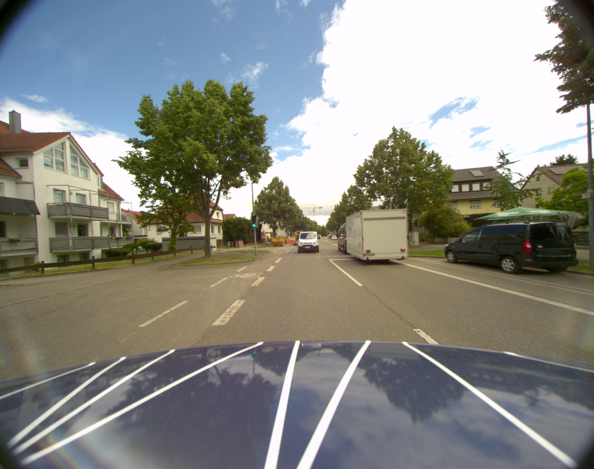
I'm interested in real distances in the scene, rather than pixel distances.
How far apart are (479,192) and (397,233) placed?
33714mm

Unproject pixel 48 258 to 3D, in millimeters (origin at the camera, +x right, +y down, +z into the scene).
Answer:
(-19378, 1703, 16221)

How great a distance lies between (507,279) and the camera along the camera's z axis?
7051 millimetres

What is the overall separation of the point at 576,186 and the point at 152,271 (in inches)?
1393

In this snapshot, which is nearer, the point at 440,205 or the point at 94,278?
the point at 94,278

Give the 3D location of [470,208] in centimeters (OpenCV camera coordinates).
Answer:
(2698, -446, 3262)

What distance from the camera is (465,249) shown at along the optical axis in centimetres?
928

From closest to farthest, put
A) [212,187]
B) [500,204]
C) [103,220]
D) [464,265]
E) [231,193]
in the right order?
[464,265] → [212,187] → [231,193] → [103,220] → [500,204]

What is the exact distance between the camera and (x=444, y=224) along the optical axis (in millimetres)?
20919

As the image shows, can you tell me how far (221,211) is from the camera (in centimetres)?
3967

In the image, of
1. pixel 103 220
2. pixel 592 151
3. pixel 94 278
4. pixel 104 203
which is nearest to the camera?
pixel 592 151

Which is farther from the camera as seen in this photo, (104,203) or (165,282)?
(104,203)

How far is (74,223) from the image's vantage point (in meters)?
18.3

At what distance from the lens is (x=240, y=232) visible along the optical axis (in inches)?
1270

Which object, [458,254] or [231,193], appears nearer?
[458,254]

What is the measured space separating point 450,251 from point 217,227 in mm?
34954

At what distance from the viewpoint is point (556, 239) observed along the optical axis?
6757 millimetres

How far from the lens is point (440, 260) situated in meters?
12.2

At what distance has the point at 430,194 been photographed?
19729 millimetres

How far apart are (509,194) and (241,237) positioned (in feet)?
118

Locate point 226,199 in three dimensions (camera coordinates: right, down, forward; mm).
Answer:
(-5734, -3020, 16736)

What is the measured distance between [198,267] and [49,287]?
551cm

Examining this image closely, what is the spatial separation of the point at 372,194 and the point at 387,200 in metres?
3.79
